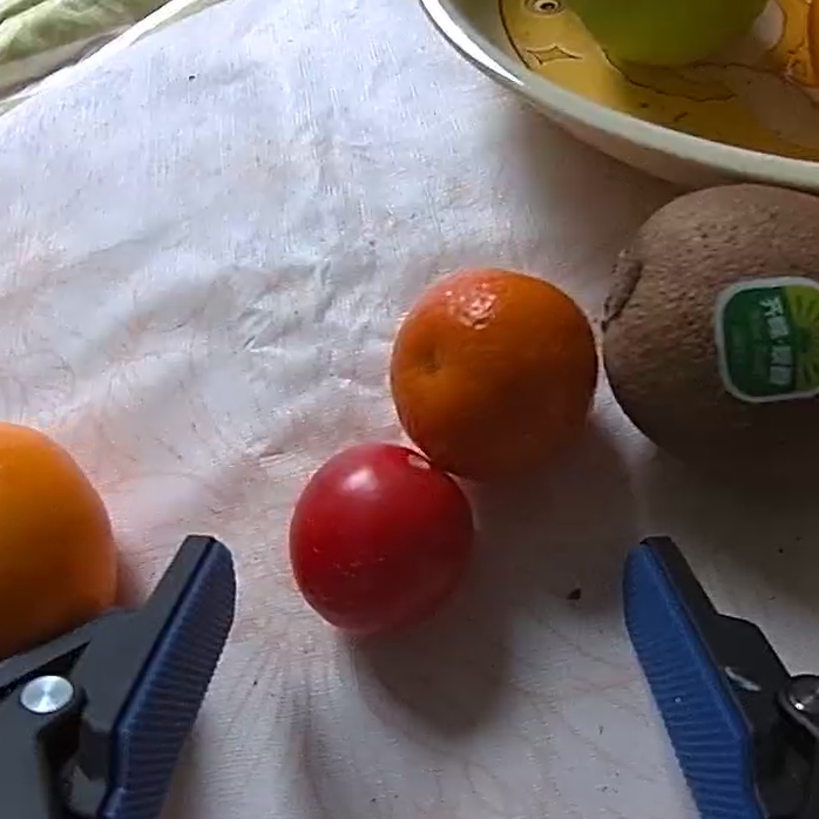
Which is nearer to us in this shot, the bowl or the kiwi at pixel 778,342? The kiwi.
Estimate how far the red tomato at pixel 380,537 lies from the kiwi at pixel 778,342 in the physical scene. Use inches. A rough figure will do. 3 inches.
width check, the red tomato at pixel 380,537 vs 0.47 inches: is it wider Yes.
